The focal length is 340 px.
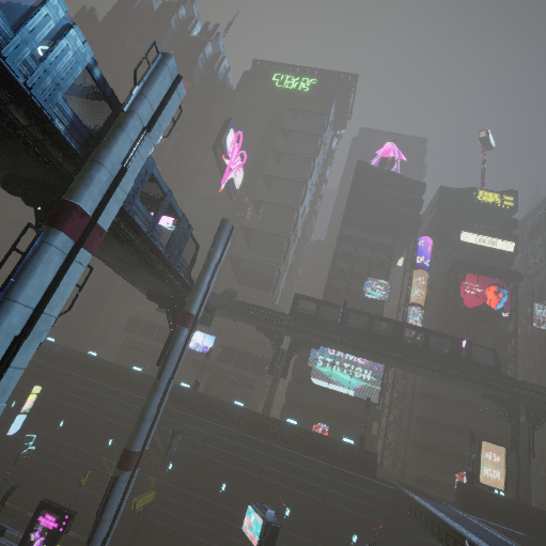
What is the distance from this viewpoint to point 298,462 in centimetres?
3325

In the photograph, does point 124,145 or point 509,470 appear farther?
point 509,470

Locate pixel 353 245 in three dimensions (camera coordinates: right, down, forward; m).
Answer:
(12.79, -4.64, 54.21)

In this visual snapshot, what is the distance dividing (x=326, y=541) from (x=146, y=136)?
34.9 m

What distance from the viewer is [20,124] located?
1057cm

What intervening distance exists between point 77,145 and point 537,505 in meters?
65.3

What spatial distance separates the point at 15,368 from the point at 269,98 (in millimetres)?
73577

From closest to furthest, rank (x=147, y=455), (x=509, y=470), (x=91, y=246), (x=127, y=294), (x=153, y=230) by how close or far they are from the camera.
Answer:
(x=91, y=246) < (x=153, y=230) < (x=147, y=455) < (x=509, y=470) < (x=127, y=294)

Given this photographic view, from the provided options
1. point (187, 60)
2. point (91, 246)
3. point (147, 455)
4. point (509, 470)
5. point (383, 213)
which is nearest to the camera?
point (91, 246)

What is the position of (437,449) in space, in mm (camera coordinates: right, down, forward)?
(20232, 21441, 43395)

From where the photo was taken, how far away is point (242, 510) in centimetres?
3240

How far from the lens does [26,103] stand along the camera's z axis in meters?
10.1

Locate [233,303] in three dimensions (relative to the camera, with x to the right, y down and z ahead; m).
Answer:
(-4.36, 3.26, 38.16)

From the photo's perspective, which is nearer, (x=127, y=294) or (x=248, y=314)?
(x=248, y=314)

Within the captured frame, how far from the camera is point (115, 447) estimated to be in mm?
35017

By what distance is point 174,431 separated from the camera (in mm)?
32354

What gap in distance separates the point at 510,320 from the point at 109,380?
49.8 m

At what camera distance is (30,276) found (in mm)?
10849

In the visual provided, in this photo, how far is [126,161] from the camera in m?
13.6

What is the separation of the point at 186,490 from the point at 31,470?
608 inches

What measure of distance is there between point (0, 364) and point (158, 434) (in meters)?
27.6

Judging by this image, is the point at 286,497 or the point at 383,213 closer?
the point at 286,497

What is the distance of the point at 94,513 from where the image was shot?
109 feet
